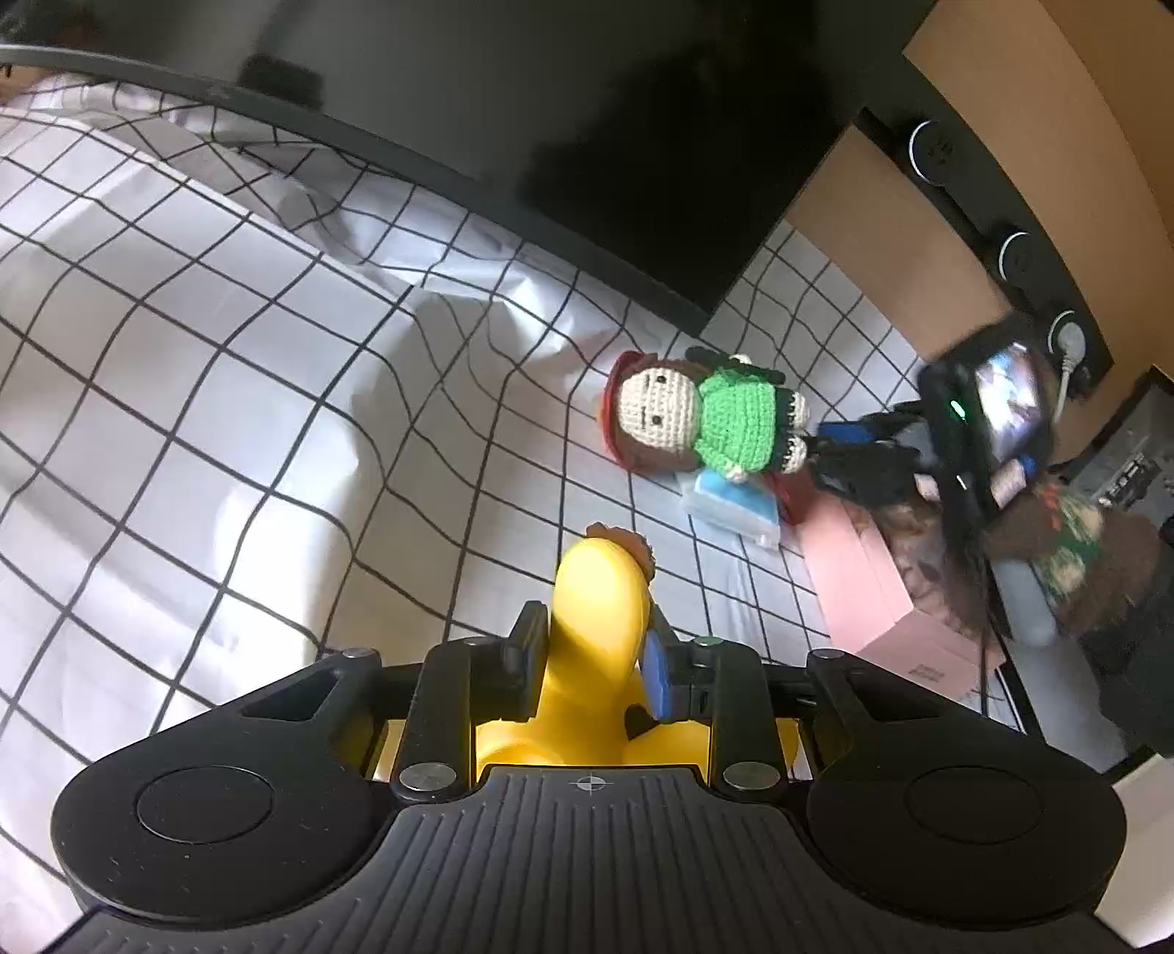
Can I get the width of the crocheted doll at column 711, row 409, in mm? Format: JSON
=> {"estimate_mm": 73}
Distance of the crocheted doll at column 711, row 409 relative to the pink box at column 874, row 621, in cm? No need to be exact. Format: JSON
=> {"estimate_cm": 18}
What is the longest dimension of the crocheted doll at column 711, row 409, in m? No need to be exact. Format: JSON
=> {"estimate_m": 0.13}
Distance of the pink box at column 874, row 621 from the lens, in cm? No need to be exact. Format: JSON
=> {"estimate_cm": 33}
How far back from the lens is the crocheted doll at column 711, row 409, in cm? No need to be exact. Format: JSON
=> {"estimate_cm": 33}
